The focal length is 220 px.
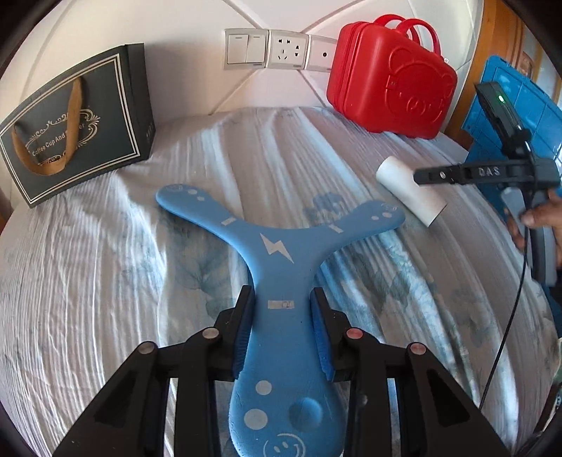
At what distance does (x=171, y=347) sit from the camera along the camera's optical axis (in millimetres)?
73

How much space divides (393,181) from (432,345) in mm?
195

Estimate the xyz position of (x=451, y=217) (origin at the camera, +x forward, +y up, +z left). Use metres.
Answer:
(0.254, 0.032, -0.266)

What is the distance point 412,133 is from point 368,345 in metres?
0.498

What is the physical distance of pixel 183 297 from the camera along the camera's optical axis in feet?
0.490

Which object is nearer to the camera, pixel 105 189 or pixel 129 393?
pixel 129 393

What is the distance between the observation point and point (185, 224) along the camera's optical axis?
18.8 cm

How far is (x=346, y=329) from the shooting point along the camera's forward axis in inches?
3.30

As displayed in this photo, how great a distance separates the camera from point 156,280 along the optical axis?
0.157m

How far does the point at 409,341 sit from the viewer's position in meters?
0.145

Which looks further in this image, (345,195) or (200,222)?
(345,195)

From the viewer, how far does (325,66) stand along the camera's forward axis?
34.6cm

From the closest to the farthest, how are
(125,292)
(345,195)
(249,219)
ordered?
(125,292), (249,219), (345,195)

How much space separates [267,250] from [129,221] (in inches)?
6.09

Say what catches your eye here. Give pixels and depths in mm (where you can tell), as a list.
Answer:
- blue three-armed boomerang (278, 253): 151 mm
- roll (411, 195): 224 mm
- blue crate (534, 112)
- dark gift bag (77, 123)
- red plastic case (390, 91): 288 mm

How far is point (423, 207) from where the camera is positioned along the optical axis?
0.216 meters

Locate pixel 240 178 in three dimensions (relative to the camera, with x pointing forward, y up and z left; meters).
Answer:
(0.242, 0.069, 0.045)

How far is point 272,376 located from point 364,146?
1.202ft
